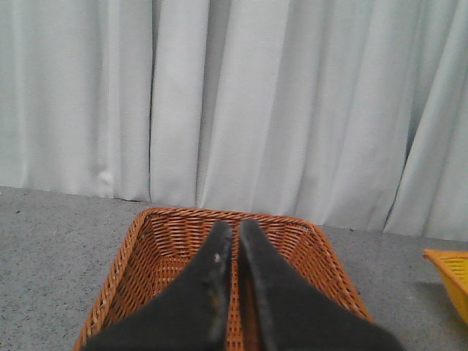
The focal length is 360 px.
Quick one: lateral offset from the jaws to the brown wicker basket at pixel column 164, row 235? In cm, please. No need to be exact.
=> Left 9 centimetres.
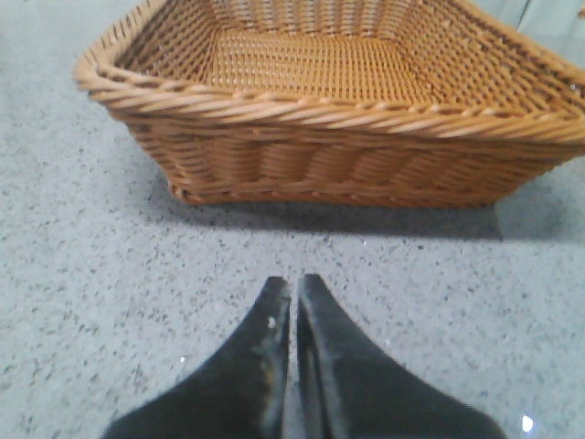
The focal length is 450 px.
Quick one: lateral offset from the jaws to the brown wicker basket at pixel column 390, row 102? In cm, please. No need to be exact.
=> Right 4 centimetres.
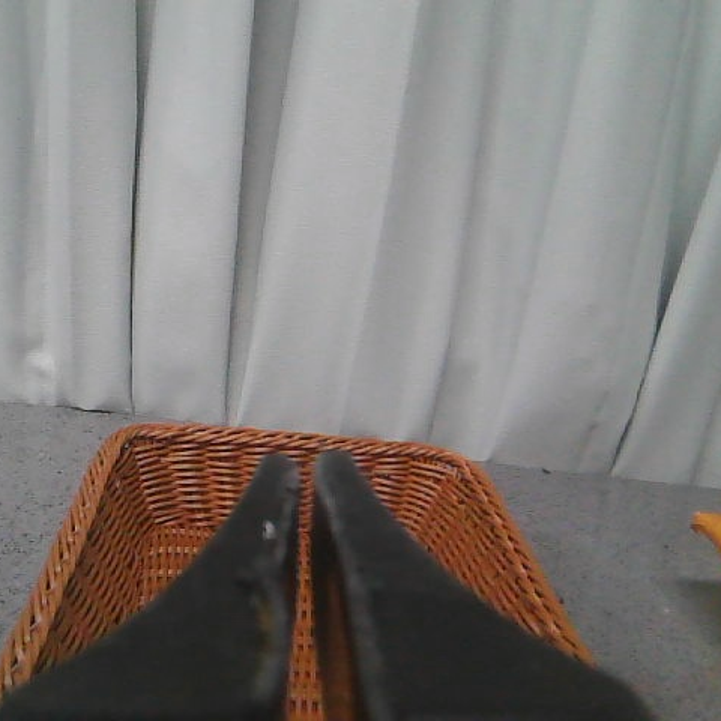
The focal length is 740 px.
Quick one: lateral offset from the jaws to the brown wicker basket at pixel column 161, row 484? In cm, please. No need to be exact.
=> Left 9 centimetres.
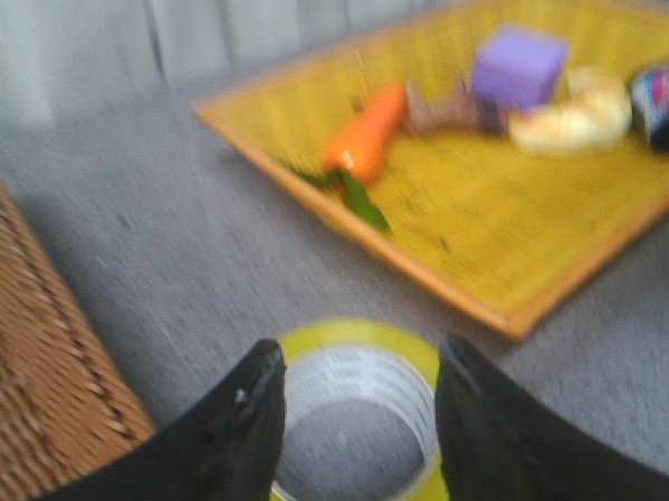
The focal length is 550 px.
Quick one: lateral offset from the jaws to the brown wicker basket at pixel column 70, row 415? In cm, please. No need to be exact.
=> Left 13 centimetres.
